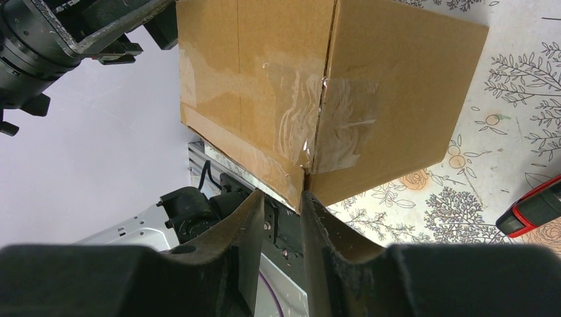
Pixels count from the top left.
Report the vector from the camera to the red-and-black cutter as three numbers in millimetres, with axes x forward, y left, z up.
(171, -153, -28)
